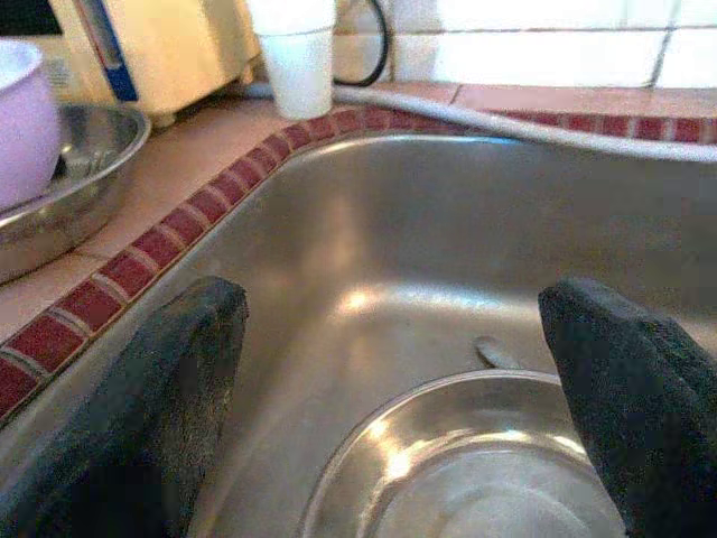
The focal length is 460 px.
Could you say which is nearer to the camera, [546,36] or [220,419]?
[220,419]

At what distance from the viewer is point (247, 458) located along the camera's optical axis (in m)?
0.25

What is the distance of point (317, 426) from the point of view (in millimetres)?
273

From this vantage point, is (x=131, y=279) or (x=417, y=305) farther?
(x=417, y=305)

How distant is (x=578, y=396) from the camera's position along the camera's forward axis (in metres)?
0.08

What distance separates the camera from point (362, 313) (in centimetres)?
33.8

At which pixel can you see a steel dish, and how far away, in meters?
(472,464), 0.206 meters

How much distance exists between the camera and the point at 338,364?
31.1cm

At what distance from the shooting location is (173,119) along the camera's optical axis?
293 millimetres

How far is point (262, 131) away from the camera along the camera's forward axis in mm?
286

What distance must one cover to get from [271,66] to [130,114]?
94 millimetres

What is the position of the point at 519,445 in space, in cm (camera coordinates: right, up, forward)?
(7.6, -8.4, 20.6)

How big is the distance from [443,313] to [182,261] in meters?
0.20

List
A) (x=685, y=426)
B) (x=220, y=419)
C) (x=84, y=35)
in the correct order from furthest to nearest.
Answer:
1. (x=84, y=35)
2. (x=220, y=419)
3. (x=685, y=426)

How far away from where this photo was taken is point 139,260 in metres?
0.19

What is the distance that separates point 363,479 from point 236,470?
0.267ft

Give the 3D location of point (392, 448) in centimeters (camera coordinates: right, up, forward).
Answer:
(1.8, -8.8, 21.3)

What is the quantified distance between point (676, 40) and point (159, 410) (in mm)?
377
